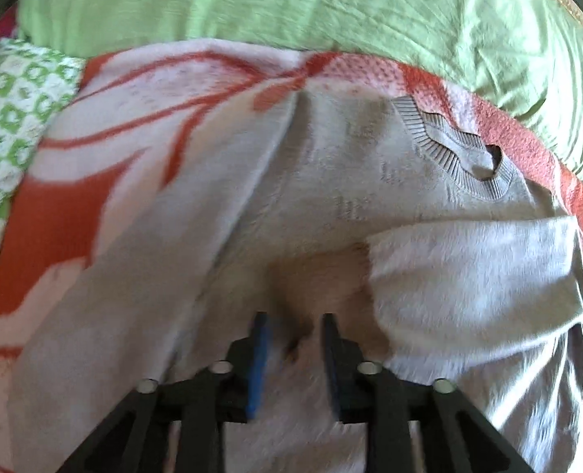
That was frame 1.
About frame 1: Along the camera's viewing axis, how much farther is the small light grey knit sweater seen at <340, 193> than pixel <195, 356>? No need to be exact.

Roughly 5 centimeters farther from the camera.

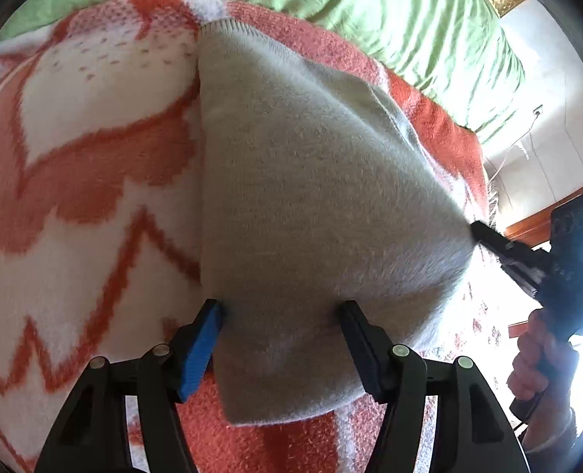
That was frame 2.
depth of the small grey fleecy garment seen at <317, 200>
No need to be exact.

The camera is 13 centimeters from the small grey fleecy garment seen at <317, 200>.

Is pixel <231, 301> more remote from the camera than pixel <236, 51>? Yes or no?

no

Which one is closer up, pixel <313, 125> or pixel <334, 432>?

The closer one is pixel <313, 125>.

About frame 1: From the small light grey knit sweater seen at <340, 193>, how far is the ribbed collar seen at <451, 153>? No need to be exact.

13 centimeters

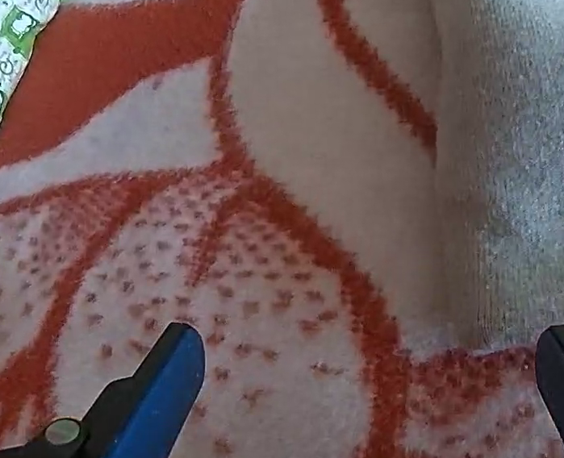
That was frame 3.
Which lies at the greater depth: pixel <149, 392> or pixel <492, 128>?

Pixel <492, 128> is further.

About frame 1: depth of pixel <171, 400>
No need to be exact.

Close to 6 centimeters.

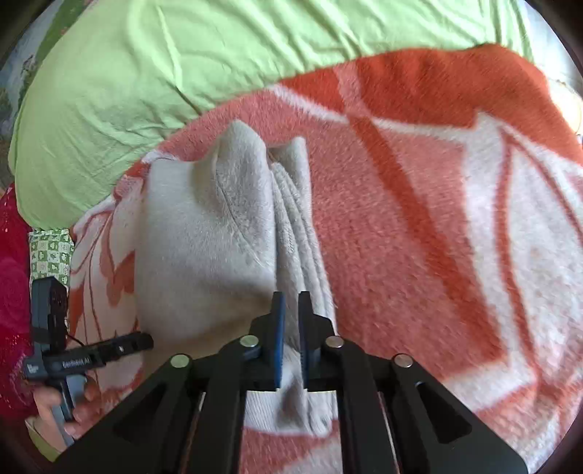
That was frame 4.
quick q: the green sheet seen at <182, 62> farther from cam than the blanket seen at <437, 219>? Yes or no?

yes

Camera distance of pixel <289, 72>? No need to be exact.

Roughly 24 centimeters.

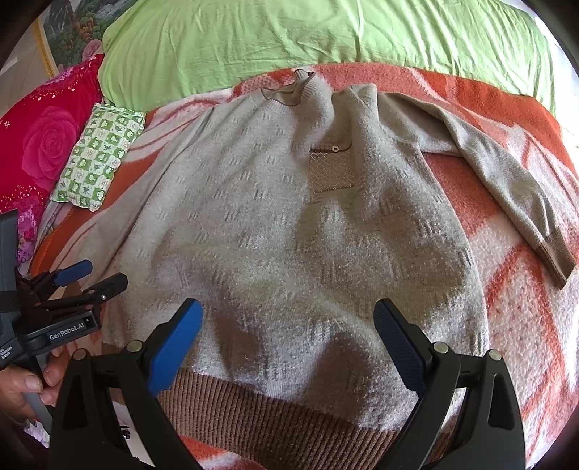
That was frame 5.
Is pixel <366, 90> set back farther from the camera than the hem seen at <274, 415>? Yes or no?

yes

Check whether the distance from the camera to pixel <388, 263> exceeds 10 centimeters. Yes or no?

yes

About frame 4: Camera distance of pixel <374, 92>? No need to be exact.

The depth is 22 centimeters.

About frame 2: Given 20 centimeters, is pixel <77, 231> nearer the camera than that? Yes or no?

yes

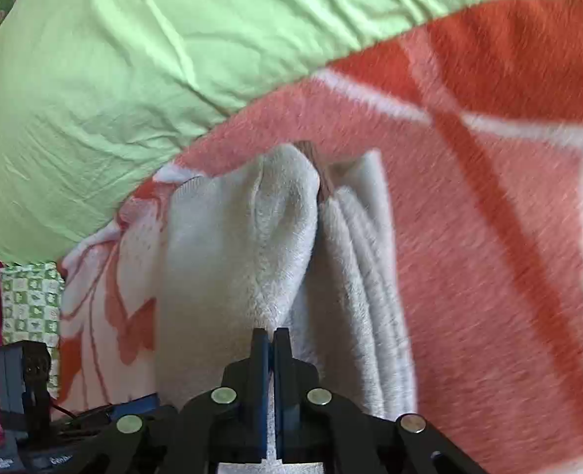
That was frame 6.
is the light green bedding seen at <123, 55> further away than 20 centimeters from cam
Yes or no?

yes

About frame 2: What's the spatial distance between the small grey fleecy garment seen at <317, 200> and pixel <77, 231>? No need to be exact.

Around 16 centimeters.

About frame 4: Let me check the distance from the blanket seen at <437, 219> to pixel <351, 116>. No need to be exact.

My estimate is 16 centimeters.

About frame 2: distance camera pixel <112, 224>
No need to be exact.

13 centimeters or so.

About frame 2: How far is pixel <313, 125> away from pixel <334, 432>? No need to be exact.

Looks like 27 centimeters.

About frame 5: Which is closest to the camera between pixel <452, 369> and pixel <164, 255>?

That would be pixel <452, 369>.

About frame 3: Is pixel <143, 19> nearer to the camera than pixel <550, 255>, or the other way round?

Pretty sure it's pixel <550, 255>.

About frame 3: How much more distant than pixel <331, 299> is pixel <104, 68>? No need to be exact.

By about 14 centimeters.

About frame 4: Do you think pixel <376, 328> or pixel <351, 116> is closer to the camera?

Pixel <376, 328>, by the look of it.

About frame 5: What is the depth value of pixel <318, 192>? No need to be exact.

27 centimeters.

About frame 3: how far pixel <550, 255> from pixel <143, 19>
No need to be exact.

The distance is about 34 centimeters.

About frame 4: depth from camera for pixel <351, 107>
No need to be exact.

Looks like 24 centimeters.

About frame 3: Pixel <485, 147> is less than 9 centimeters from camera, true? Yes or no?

no

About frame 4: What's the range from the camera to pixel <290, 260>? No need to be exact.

Estimated at 16 centimeters.

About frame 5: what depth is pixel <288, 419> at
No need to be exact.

It's roughly 13 centimeters from the lens.

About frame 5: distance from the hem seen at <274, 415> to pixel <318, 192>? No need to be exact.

I get 24 centimeters.

